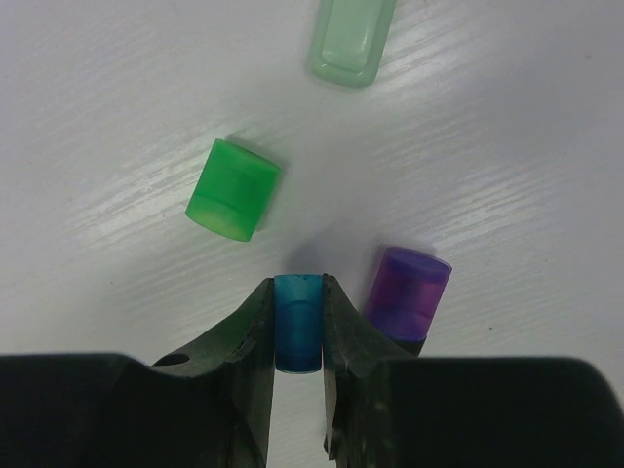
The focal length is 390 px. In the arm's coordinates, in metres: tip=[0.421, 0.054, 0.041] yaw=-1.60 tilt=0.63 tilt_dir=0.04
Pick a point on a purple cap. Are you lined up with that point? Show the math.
Purple cap: pixel (410, 280)
Where the gripper would land if lowered straight down: (300, 286)
Error right in the picture ≈ 0.041 m
Error up in the picture ≈ 0.004 m
Picture right, in the arm's axes = (cos(yaw), sin(yaw)) = (cos(-1.60), sin(-1.60)) = (-0.029, -1.000)
Picture up, in the arm's axes = (-sin(yaw), cos(yaw)) = (1.000, -0.029)
Move = error right · picture right + error up · picture up = 0.041 · (-0.029, -1.000) + 0.004 · (1.000, -0.029) = (0.003, -0.041) m
Goal = tip + move = (0.421, 0.054) + (0.003, -0.041) = (0.424, 0.013) m
Distance to move = √(0.003² + (-0.041)²) = 0.041 m
Lined up (within 0.02 m)? 0.041 ≥ 0.02, so no
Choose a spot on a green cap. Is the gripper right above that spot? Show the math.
Green cap: pixel (237, 182)
Where the gripper would land if lowered straight down: (300, 286)
Error right in the picture ≈ -0.021 m
Error up in the picture ≈ 0.040 m
Picture right, in the arm's axes = (cos(yaw), sin(yaw)) = (cos(-1.60), sin(-1.60)) = (-0.029, -1.000)
Picture up, in the arm's axes = (-sin(yaw), cos(yaw)) = (1.000, -0.029)
Move = error right · picture right + error up · picture up = -0.021 · (-0.029, -1.000) + 0.040 · (1.000, -0.029) = (0.041, 0.020) m
Goal = tip + move = (0.421, 0.054) + (0.041, 0.020) = (0.462, 0.074) m
Distance to move = √(0.041² + 0.020²) = 0.046 m
Lined up (within 0.02 m)? 0.046 ≥ 0.02, so no
